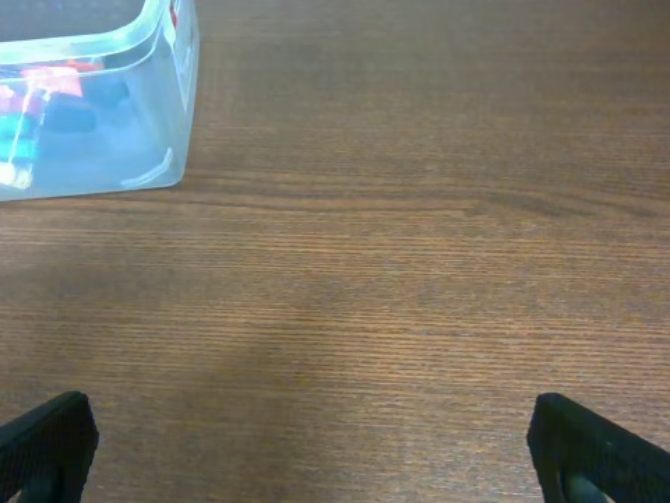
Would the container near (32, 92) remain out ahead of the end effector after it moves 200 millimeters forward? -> nope
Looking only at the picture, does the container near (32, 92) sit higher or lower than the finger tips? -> The container near (32, 92) is higher in the picture.
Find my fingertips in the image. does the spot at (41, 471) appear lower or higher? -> The spot at (41, 471) is lower in the image.
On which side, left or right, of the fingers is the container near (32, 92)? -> My answer: left.
